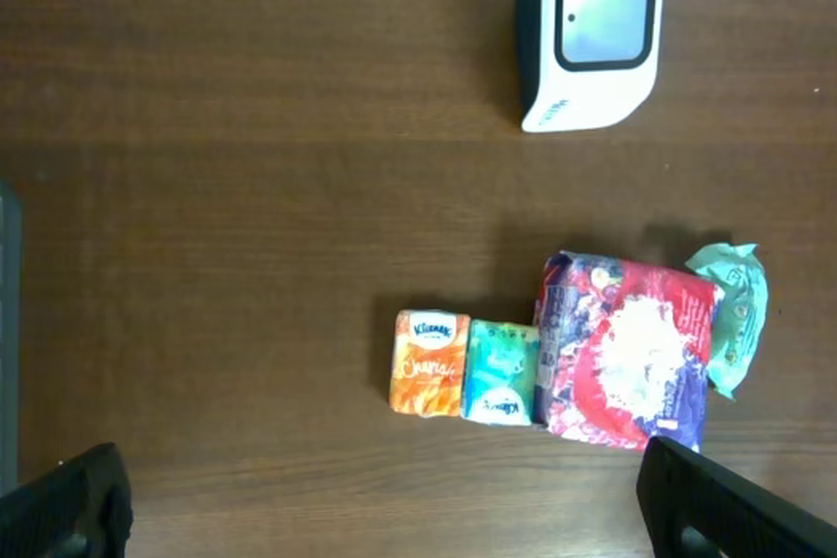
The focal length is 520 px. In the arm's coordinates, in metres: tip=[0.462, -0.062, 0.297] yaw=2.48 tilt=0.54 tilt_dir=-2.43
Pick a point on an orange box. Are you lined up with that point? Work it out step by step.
Orange box: pixel (429, 349)
Spot straight below the gripper: (338, 356)
Error right in the picture ≈ 0.066 m
Error up in the picture ≈ 0.008 m
Picture right, in the arm's axes = (cos(yaw), sin(yaw)) = (cos(2.48), sin(2.48)) = (-0.789, 0.614)
Picture up, in the arm's axes = (-sin(yaw), cos(yaw)) = (-0.614, -0.789)
Move = error right · picture right + error up · picture up = 0.066 · (-0.789, 0.614) + 0.008 · (-0.614, -0.789) = (-0.057, 0.034) m
Goal = tip + move = (0.462, -0.062) + (-0.057, 0.034) = (0.405, -0.028) m
Distance to move = √((-0.057)² + 0.034²) = 0.066 m
Lined up (within 0.02 m)? 0.066 ≥ 0.02, so no
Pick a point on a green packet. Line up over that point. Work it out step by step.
Green packet: pixel (727, 263)
Spot straight below the gripper: (338, 356)
Error right in the picture ≈ 0.291 m
Error up in the picture ≈ 0.075 m
Picture right, in the arm's axes = (cos(yaw), sin(yaw)) = (cos(2.48), sin(2.48)) = (-0.789, 0.614)
Picture up, in the arm's axes = (-sin(yaw), cos(yaw)) = (-0.614, -0.789)
Move = error right · picture right + error up · picture up = 0.291 · (-0.789, 0.614) + 0.075 · (-0.614, -0.789) = (-0.276, 0.119) m
Goal = tip + move = (0.462, -0.062) + (-0.276, 0.119) = (0.186, 0.057) m
Distance to move = √((-0.276)² + 0.119²) = 0.301 m
Lined up before moving (within 0.02 m)? 0.301 ≥ 0.02, so no
